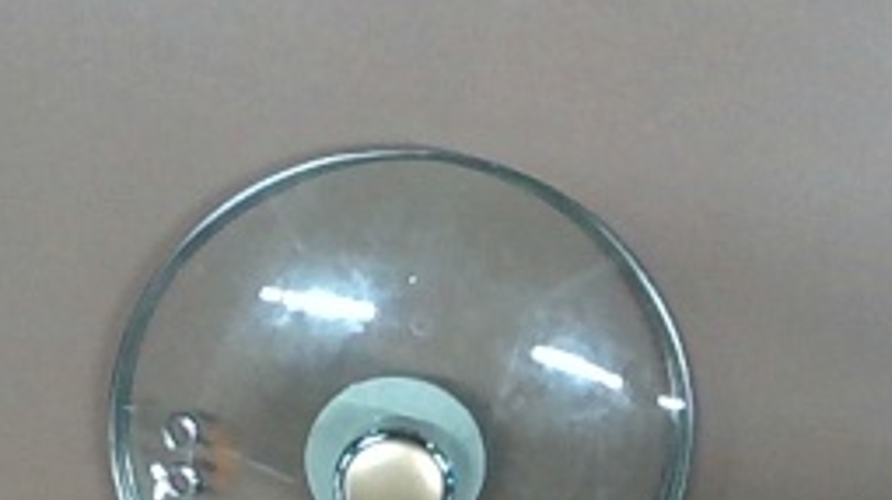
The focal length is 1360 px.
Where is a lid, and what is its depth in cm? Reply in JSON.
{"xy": [404, 421], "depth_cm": 52.3}
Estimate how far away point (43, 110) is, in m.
0.540
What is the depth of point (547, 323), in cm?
55.5
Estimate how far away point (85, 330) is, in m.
0.560
